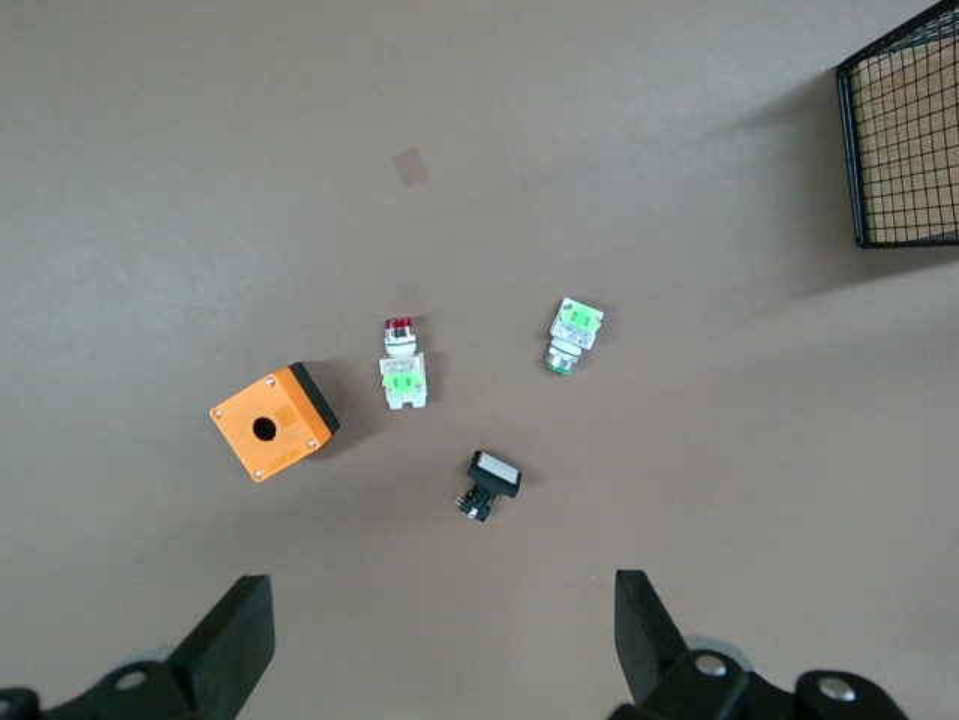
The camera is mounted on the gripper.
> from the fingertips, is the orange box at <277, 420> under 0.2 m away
Nope.
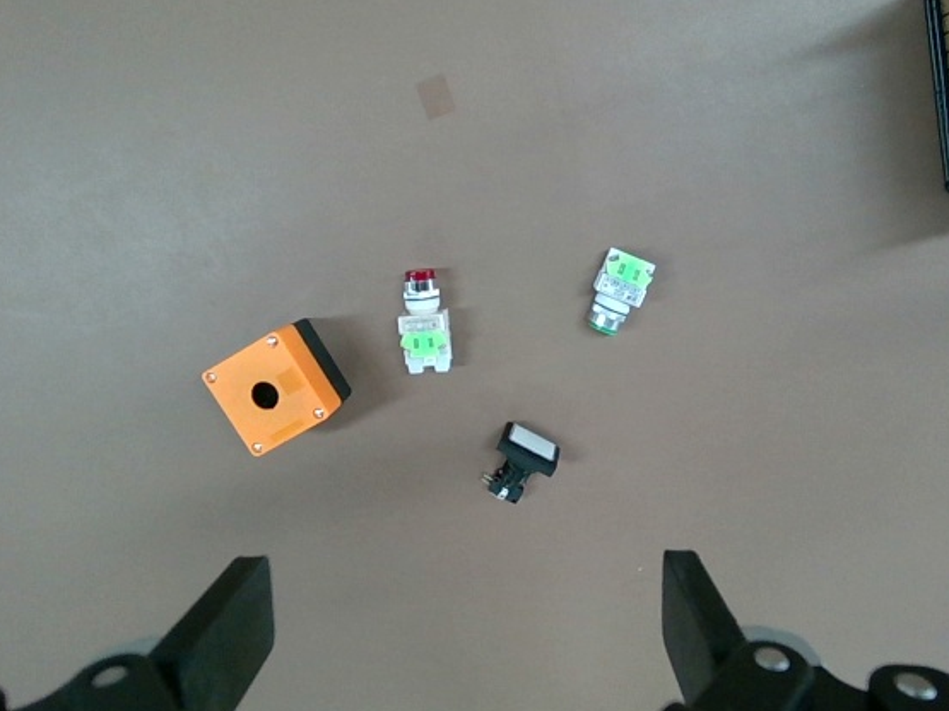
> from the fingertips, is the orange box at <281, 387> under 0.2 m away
Nope.
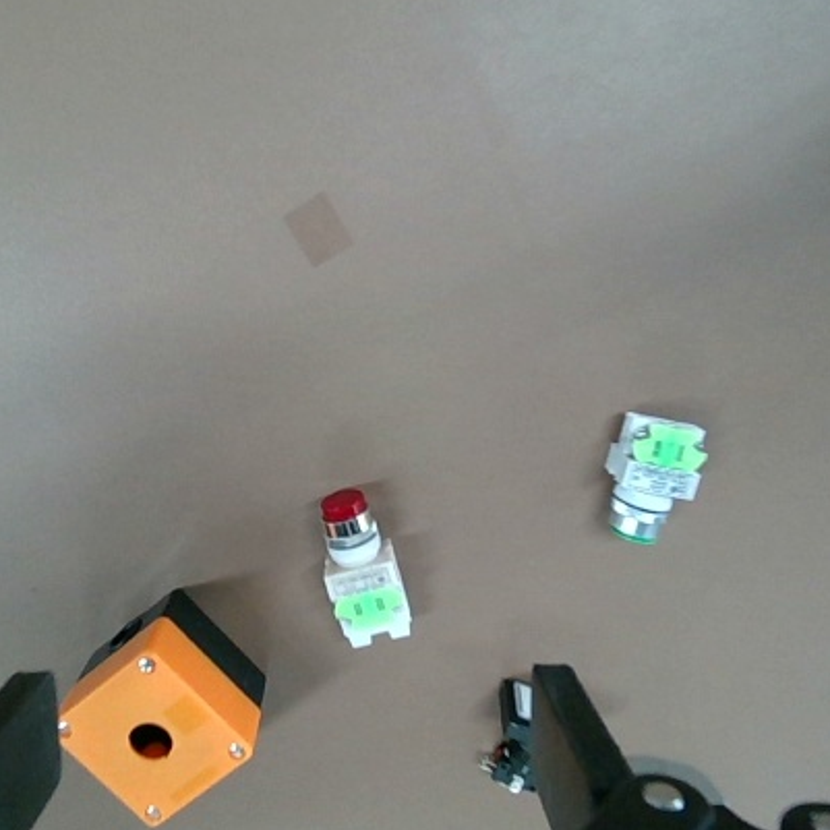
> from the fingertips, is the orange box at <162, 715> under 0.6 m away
Yep.
